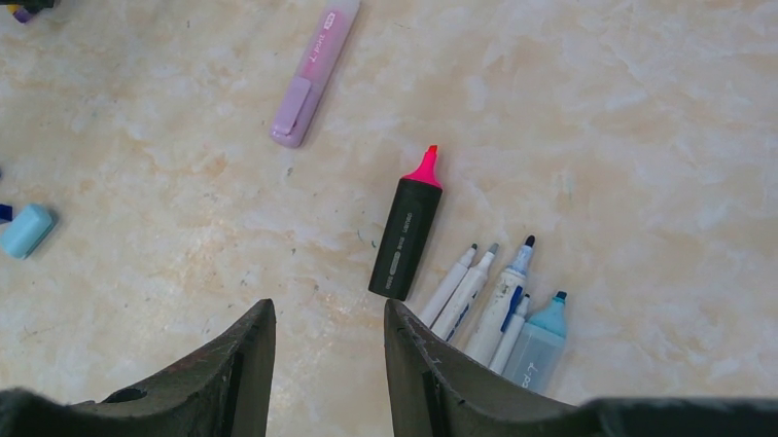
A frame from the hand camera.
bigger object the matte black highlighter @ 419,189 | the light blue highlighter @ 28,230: the matte black highlighter
